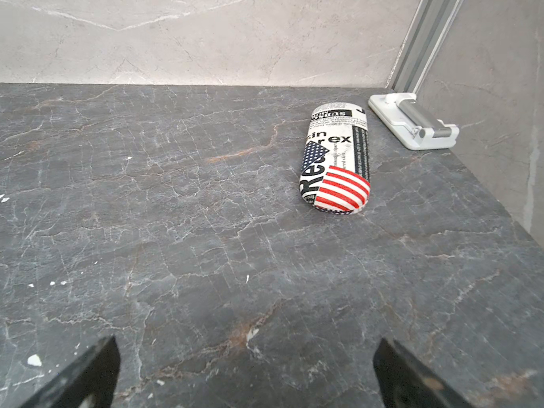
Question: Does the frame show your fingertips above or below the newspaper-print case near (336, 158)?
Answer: below

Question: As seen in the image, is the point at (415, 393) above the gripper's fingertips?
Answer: no

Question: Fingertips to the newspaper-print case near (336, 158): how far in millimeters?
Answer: 188 mm

